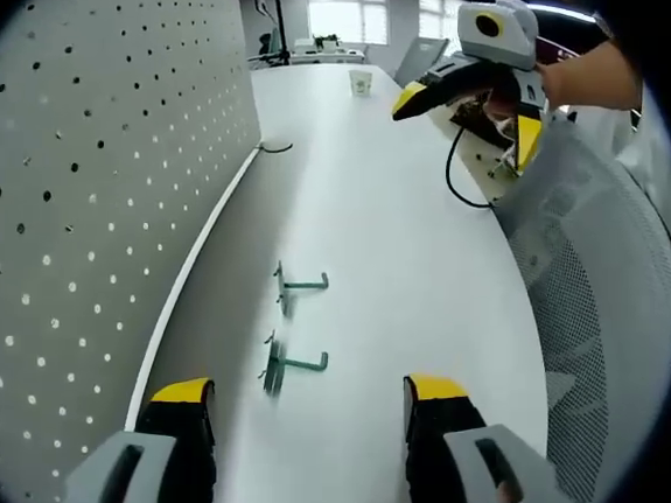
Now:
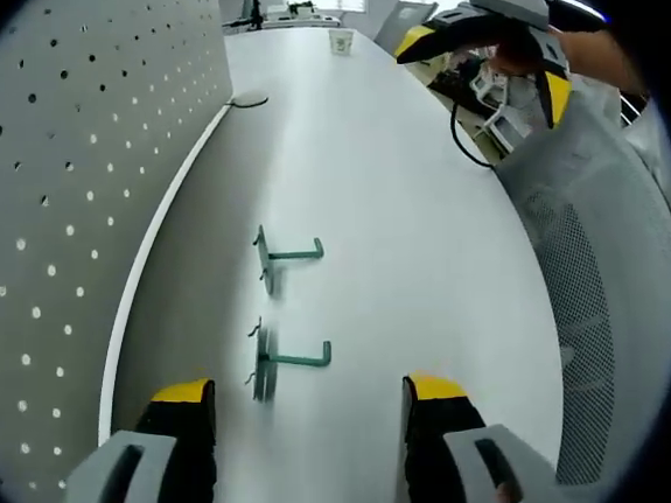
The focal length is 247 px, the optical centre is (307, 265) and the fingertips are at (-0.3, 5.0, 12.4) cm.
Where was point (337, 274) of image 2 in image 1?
[339, 301]
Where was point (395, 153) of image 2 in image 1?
[399, 199]
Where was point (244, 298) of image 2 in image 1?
[264, 319]
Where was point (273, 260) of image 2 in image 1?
[288, 289]
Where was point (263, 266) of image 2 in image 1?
[280, 293]
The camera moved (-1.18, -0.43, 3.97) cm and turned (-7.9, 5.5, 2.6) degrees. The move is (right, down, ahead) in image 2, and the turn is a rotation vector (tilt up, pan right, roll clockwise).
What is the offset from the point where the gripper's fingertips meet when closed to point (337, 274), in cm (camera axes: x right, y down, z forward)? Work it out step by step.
Match in image 1: (339, 301)
Lens distortion: small
Corrected for the turn = (339, 301) rotated by (7.9, -5.5, -2.6) degrees = (316, 266)
Parallax in x = 316 − 337 = -21 px
Pixels from centre = 316 − 307 = 9 px
Depth = (focal length × move right − pixels from centre × move ahead) ÷ parallax = (247 × (-1.18) − 9 × 3.97) ÷ (-21) = (-291.46 − 35.73) ÷ (-21) = -327.19 ÷ (-21) = 15.6 cm
Right of the camera = (x − centre x) × depth ÷ focal length = (337 − 307) × 15.6 ÷ 247 = 1.9 cm
Down from the camera = (y − centre y) × depth ÷ focal length = (274 − 265) × 15.6 ÷ 247 = 0.6 cm
From the fingertips = (right, down, depth) − fingertips = (1.9, 0.6, 15.6) − (-0.3, 5.0, 12.4) = (2.2, -4.4, 3.2) cm
Is that point where the fingertips would close? no
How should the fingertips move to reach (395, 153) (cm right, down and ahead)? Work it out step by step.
Match in image 1: (399, 199)
Lens distortion: too large to triangulate
Depth ≈ 22.9 cm
Right of the camera ≈ 9.2 cm
Down from the camera ≈ -11.8 cm
From the fingertips = (right, down, depth) − fingertips = (9.2, -11.8, 22.9) − (-0.3, 5.0, 12.4) = (9.5, -16.8, 10.5) cm
Is that point where the fingertips would close? no
